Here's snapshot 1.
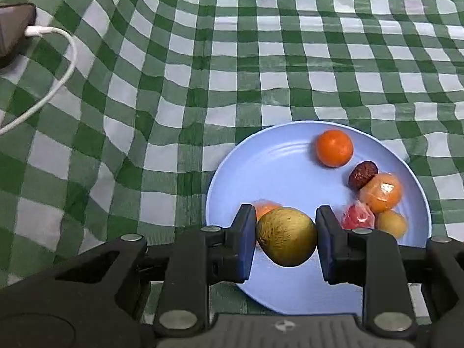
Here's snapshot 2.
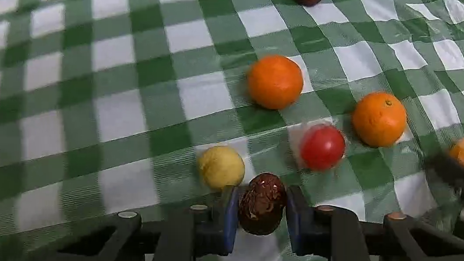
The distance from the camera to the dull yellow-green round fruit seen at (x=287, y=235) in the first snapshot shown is 126 millimeters.
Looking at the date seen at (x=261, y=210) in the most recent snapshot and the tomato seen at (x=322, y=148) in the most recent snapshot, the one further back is the tomato.
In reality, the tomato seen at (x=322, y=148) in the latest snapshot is 28 millimeters wide.
